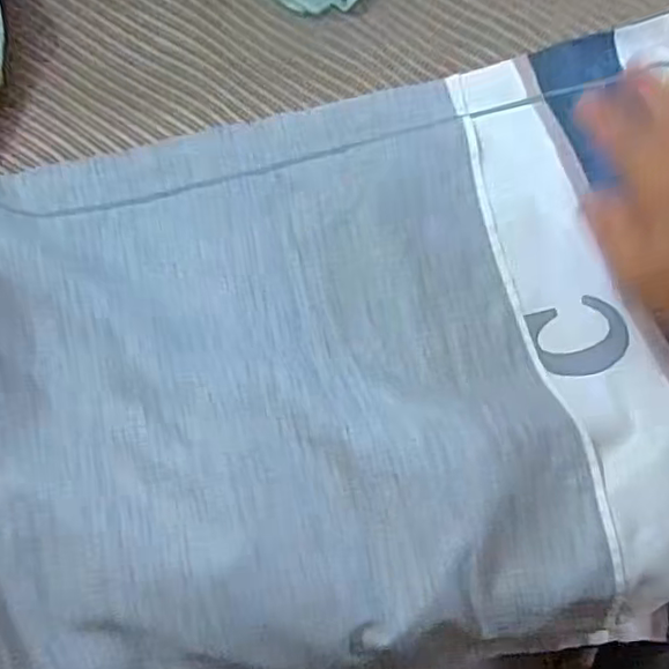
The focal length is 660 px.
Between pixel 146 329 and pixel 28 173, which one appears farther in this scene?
pixel 28 173

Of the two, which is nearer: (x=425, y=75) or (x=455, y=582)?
(x=455, y=582)

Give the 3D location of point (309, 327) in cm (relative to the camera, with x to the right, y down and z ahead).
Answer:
(-1.6, 0.1, 42.6)

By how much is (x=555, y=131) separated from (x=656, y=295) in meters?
0.169

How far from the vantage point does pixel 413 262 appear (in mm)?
440

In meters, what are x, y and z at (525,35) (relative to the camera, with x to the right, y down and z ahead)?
(0.135, -0.201, 0.525)

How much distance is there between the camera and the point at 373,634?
339mm

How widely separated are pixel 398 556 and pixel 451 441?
0.070 metres

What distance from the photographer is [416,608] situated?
13.33 inches

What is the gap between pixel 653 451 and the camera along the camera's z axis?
1.198ft

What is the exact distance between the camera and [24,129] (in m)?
0.483

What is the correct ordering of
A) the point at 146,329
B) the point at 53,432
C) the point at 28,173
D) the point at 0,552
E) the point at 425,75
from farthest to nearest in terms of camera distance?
1. the point at 425,75
2. the point at 28,173
3. the point at 146,329
4. the point at 53,432
5. the point at 0,552

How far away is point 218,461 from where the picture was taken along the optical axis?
1.131ft

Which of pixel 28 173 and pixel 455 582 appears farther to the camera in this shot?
pixel 28 173

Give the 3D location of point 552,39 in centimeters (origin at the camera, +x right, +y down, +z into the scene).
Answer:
(15.3, -19.6, 52.1)

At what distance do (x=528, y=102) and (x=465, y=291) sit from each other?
0.481 feet

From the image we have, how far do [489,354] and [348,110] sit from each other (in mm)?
197

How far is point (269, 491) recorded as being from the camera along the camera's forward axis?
0.346 m

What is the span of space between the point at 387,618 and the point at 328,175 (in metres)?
0.287

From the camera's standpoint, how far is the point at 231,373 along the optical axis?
37.5cm

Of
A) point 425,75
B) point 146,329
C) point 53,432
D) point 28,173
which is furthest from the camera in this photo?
point 425,75

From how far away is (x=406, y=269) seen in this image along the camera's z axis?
43.8 cm

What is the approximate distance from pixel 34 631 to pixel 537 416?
29.8 cm
